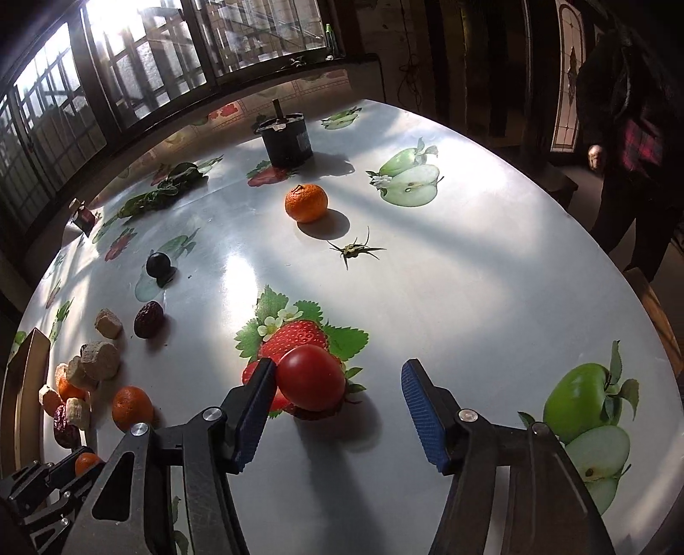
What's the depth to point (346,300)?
about 6.2 inches
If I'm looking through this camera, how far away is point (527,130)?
about 35.8 inches
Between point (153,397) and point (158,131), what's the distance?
about 50.1 inches
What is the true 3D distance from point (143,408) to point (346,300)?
about 5.8 inches
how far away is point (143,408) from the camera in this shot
about 4.6 inches
